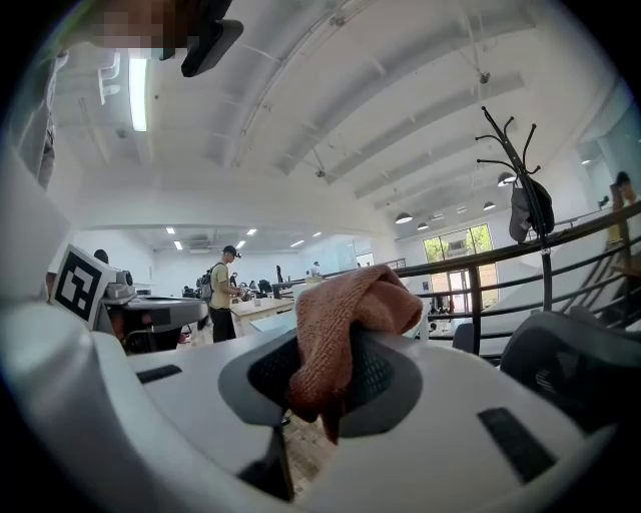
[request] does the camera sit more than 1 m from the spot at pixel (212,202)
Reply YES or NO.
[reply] YES
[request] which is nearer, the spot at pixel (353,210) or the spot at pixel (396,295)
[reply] the spot at pixel (396,295)
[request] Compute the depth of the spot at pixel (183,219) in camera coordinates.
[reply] 2.0 m
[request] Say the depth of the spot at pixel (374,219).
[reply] 5.7 m
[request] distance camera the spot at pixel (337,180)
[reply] 4.3 m
